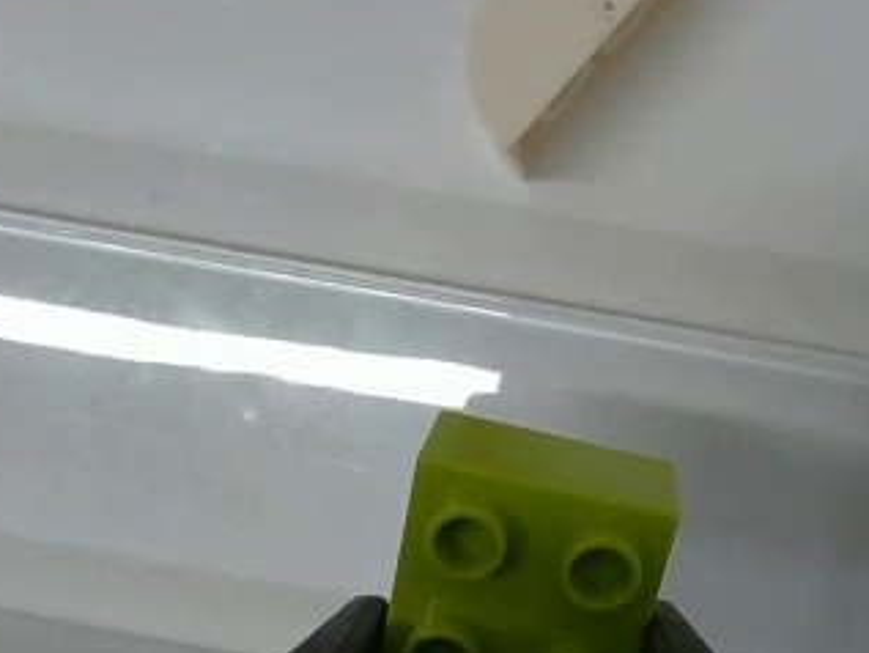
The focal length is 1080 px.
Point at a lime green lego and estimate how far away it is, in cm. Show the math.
Pixel: (535, 566)
Edges: (402, 544), (656, 603)
Size in pixels = √((656 - 402)² + (603 - 544)²) = 261 px
Real size ≈ 3.1 cm
Depth = focal length · real size / size in pixels = 1080 · 3.1 / 261 = 12.8 cm
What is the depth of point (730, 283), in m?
0.20
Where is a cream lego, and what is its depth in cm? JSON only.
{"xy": [585, 1], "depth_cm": 16.9}
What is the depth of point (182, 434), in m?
0.21
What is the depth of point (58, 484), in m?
0.21
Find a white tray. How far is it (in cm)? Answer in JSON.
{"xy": [338, 275], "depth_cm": 20.7}
